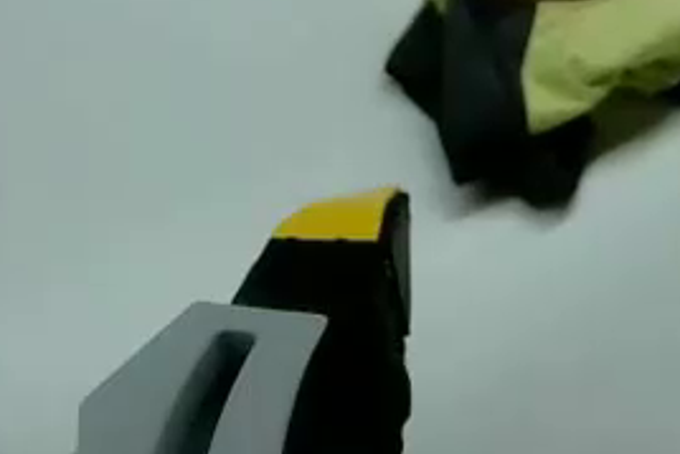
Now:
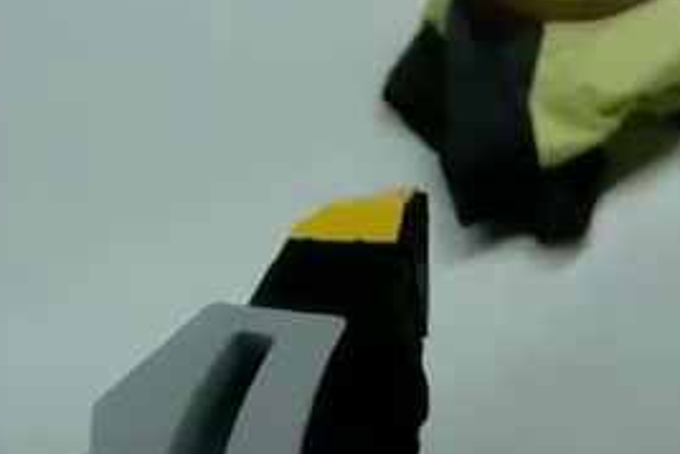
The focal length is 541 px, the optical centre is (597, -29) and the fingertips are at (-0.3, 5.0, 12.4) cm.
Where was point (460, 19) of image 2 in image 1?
out of view
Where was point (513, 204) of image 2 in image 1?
[505, 171]
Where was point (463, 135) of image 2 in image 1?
[459, 106]
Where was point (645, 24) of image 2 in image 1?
[631, 3]
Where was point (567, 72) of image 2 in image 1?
[559, 48]
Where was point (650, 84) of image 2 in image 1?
[635, 59]
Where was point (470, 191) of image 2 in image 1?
[464, 159]
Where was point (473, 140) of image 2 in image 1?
[468, 111]
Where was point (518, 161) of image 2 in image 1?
[510, 129]
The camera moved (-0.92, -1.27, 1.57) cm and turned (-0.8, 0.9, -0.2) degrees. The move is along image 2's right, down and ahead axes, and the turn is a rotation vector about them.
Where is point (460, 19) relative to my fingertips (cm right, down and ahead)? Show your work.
In image 1: out of view, so can't triangulate
Estimated depth ≈ 24.9 cm
Right of the camera ≈ -6.5 cm
Down from the camera ≈ 2.2 cm
From the fingertips = (right, down, depth) - fingertips = (-6.5, 2.2, 24.9) - (-0.3, 5.0, 12.4) = (-6.2, -2.8, 12.5) cm
Is that point where the fingertips would close? no
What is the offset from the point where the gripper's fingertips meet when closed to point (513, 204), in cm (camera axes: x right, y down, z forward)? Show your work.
In image 1: (505, 171)
Lens distortion: too large to triangulate
Estimated depth ≈ 21.1 cm
Right of the camera ≈ -3.5 cm
Down from the camera ≈ 9.8 cm
From the fingertips = (right, down, depth) - fingertips = (-3.5, 9.8, 21.1) - (-0.3, 5.0, 12.4) = (-3.2, 4.8, 8.7) cm
Is that point where the fingertips would close? no
